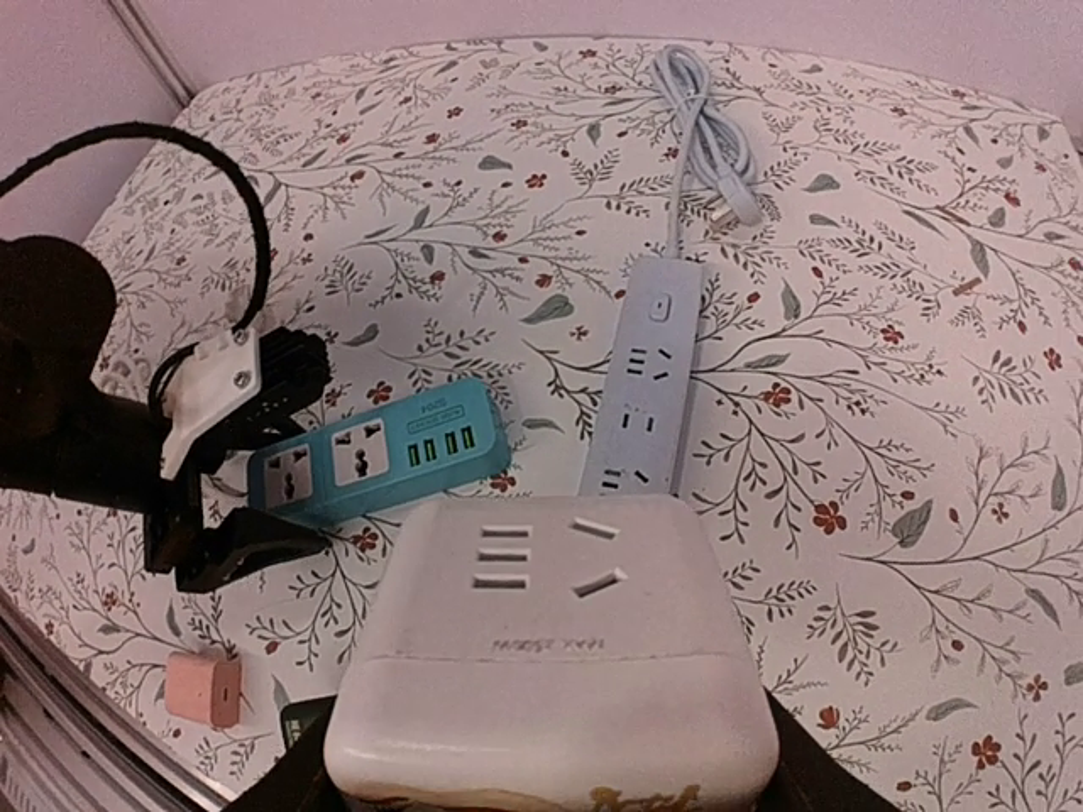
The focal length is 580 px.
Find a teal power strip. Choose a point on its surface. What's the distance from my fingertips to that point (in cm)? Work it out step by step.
Where the fingertips would meet: at (550, 699), depth ≈ 9.3 cm
Teal power strip: at (434, 440), depth ≈ 30.6 cm
Ahead = object depth − fingertip depth = 30.6 − 9.3 = 21.3 cm
Right of the fingertips ≈ -6.0 cm
Down from the fingertips ≈ -3.2 cm
Total distance = √(ahead² + right² + down²) = √(21.3² + (-6.0)² + (-3.2)²) = 22.4 cm
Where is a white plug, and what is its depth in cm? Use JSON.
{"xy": [554, 660], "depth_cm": 6.6}
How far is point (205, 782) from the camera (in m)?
0.266
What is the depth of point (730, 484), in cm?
29.5
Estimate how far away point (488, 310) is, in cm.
37.4
